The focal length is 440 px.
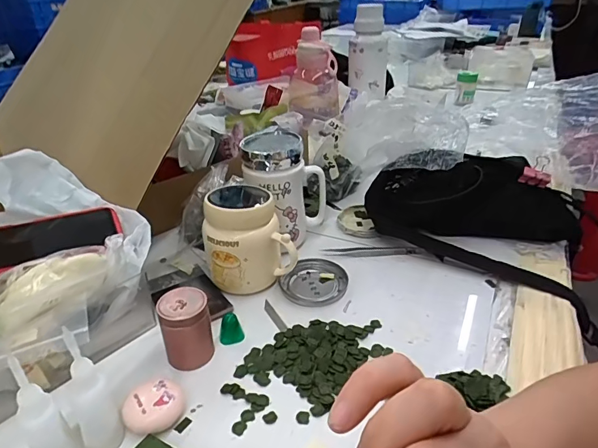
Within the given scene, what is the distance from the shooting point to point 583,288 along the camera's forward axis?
5.707ft

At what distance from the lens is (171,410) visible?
13.94 inches

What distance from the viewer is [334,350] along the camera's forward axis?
41.7cm

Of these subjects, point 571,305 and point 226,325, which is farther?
point 571,305

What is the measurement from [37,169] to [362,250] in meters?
0.396

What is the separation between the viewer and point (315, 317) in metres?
0.472

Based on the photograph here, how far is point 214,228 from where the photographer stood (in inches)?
18.40

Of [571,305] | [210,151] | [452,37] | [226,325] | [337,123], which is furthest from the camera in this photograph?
[452,37]

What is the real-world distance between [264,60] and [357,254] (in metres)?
0.700

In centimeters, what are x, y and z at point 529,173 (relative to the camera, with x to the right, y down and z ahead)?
(28.3, -6.2, 53.9)

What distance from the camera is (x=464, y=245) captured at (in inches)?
21.33

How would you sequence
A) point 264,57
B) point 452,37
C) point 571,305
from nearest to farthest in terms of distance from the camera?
point 571,305
point 264,57
point 452,37

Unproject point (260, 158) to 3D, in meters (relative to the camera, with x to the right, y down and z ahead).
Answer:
(-0.044, -0.076, 0.505)

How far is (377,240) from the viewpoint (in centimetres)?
57.9

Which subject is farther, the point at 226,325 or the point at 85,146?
the point at 85,146

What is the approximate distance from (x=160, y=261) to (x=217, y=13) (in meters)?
0.310

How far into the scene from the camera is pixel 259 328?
17.98 inches

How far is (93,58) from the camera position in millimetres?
744

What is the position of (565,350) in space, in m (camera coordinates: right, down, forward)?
(0.253, 0.120, 0.416)

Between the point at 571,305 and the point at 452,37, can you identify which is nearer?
the point at 571,305

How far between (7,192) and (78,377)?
247 mm

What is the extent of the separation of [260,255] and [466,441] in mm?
344

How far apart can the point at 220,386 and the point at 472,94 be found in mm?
1048
